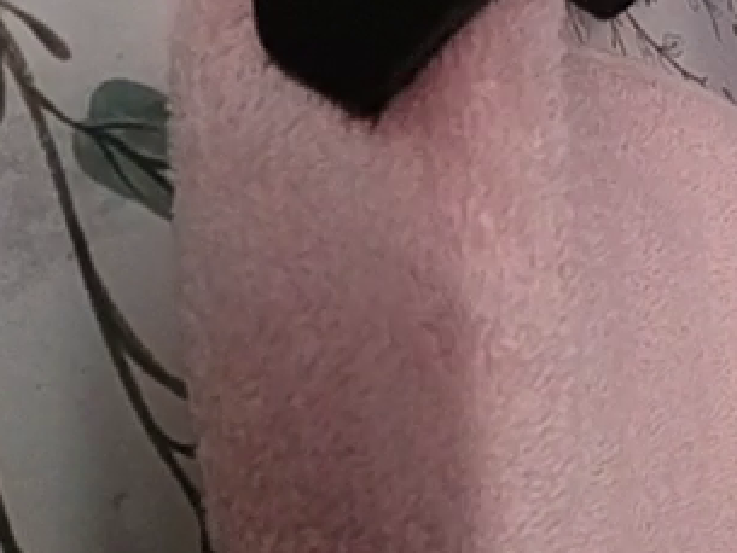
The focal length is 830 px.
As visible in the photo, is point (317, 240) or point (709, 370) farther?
point (709, 370)

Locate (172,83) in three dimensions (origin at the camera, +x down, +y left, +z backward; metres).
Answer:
(-0.023, 0.023, -0.095)

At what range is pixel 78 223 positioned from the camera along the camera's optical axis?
0.085 meters

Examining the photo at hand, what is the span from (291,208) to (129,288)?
0.020 m

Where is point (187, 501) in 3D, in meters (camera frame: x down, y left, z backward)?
(0.025, 0.020, -0.088)

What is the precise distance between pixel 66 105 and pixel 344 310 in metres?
0.039

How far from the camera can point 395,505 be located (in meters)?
0.082

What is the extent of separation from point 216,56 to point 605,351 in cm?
8.0

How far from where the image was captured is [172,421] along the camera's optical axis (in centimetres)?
8.9

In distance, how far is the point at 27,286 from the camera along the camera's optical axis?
81 millimetres

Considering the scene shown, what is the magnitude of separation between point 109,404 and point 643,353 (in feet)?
0.317

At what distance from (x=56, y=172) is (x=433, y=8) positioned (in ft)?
0.141

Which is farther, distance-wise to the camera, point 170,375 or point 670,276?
point 670,276

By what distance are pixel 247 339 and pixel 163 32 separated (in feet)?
0.131

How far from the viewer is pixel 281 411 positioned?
82 mm

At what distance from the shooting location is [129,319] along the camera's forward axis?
8.7 centimetres

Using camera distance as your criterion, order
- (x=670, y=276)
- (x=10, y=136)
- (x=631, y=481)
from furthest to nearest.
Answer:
(x=670, y=276), (x=631, y=481), (x=10, y=136)

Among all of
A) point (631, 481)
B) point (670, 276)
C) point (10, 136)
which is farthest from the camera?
point (670, 276)

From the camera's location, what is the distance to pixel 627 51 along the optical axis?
163 millimetres

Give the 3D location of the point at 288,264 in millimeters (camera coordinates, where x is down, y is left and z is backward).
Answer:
(-1, 8, -85)

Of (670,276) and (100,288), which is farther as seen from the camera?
(670,276)

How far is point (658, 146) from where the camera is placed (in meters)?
0.159

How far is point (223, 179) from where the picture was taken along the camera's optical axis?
0.089 meters
